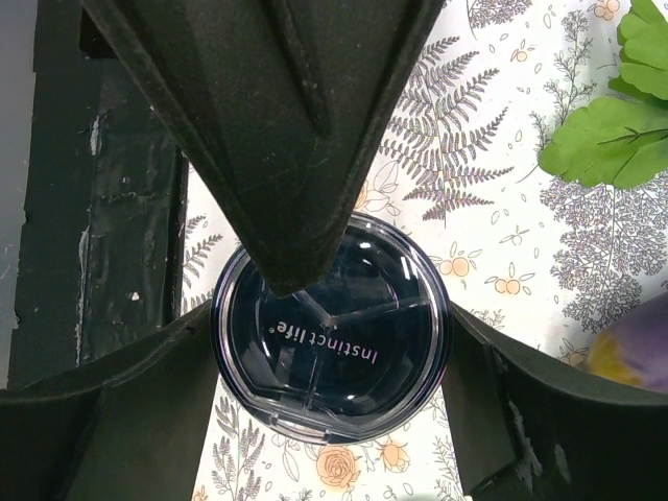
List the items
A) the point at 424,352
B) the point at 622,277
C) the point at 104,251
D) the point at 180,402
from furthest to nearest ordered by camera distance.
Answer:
1. the point at 104,251
2. the point at 622,277
3. the point at 424,352
4. the point at 180,402

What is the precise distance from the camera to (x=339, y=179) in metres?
0.08

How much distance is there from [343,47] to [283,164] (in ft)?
0.07

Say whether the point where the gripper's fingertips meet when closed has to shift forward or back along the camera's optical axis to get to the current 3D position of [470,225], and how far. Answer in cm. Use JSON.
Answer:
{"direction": "forward", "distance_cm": 12.9}

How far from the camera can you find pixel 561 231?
27.2 cm

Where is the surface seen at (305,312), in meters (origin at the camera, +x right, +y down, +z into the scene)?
(-0.009, 0.018, 0.126)

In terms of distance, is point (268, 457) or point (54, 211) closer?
point (268, 457)

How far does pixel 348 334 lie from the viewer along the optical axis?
0.410 feet

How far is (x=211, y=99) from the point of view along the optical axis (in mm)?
68

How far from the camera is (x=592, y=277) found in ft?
0.88

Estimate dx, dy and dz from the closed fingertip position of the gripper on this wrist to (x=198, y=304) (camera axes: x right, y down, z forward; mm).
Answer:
(-95, 16, 143)

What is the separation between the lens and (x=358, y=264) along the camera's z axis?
127 millimetres

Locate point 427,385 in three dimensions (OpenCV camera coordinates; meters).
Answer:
(0.028, 0.040, 0.124)

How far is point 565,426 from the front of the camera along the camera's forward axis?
0.06 metres

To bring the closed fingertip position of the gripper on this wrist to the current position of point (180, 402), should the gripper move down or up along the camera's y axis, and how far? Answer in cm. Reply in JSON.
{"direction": "down", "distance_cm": 1.7}

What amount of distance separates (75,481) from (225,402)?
0.23 meters

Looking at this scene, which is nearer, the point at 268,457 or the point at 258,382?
the point at 258,382

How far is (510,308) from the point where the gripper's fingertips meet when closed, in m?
0.17

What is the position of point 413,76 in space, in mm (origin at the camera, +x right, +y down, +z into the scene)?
(57, -128, 294)

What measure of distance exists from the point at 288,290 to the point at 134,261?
255 millimetres

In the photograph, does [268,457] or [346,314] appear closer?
[346,314]

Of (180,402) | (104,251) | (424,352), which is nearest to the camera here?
(180,402)

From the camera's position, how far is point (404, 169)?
28.7cm

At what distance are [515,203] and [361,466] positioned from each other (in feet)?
0.67

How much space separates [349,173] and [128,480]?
7.2cm

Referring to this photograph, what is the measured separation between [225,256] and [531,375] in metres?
0.24

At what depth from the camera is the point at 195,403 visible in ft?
0.37
